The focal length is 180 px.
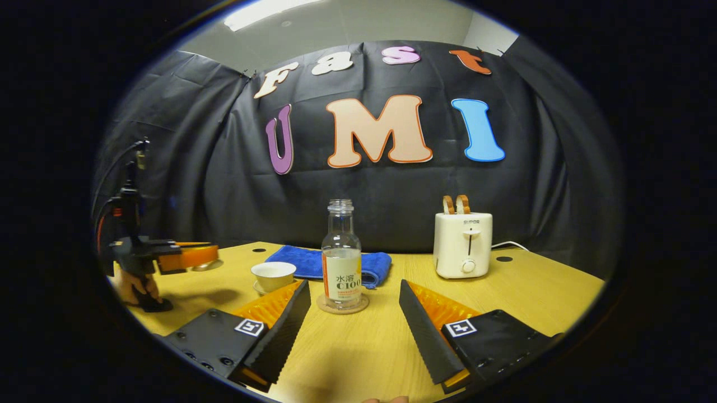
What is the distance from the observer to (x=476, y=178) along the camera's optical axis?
511 millimetres

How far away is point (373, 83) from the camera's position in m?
0.58

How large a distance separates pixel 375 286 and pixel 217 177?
91.5 centimetres

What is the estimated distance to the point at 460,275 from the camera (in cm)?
33.2

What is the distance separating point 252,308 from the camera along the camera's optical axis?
0.09m

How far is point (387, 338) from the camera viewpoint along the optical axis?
0.578 ft

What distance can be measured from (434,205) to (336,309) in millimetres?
465

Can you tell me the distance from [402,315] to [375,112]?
2.290 feet

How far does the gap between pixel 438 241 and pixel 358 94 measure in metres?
0.68

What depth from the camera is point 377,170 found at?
1.962 ft

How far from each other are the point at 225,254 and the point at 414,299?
28.01 inches

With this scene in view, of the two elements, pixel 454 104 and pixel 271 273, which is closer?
pixel 271 273

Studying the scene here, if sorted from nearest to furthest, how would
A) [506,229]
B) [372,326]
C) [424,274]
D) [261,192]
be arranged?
[372,326] → [424,274] → [506,229] → [261,192]

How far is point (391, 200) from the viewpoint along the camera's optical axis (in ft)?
1.95

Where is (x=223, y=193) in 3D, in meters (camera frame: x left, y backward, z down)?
(0.669, -0.687, -0.069)

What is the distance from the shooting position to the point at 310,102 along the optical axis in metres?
0.66

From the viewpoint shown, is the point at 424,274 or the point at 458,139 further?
the point at 458,139

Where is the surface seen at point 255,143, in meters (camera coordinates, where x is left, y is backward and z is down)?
(0.530, -0.741, -0.362)

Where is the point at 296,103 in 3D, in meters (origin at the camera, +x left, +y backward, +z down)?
(0.301, -0.675, -0.550)

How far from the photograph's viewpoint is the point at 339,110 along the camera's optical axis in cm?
61.5

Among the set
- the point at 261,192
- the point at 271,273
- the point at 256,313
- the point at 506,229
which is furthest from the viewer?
the point at 261,192

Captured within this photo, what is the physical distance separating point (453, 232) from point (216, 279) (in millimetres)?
596

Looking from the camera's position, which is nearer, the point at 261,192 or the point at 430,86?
the point at 430,86
